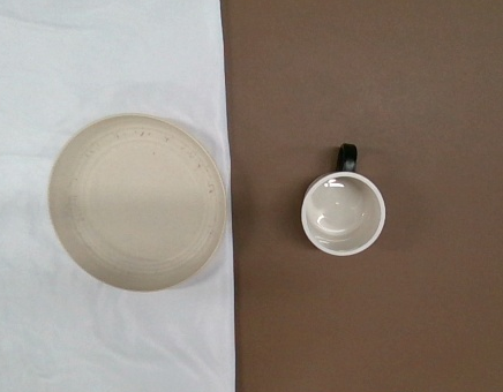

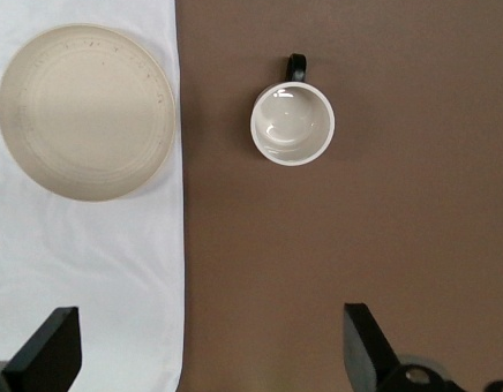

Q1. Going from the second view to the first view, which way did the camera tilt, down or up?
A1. up

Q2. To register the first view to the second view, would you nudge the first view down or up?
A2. up

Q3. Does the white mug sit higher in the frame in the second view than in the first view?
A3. yes

